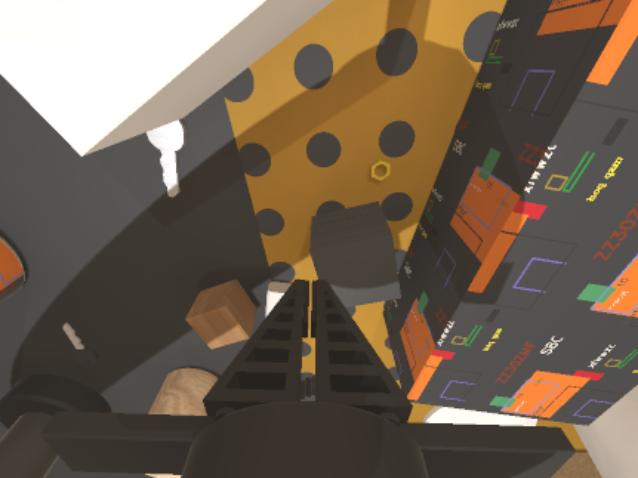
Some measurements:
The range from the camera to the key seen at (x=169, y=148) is 160 mm.
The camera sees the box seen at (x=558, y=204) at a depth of 103 mm.
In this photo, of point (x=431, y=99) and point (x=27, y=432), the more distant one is point (x=27, y=432).
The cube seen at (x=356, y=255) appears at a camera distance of 147 mm.
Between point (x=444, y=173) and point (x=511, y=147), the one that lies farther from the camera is point (x=444, y=173).
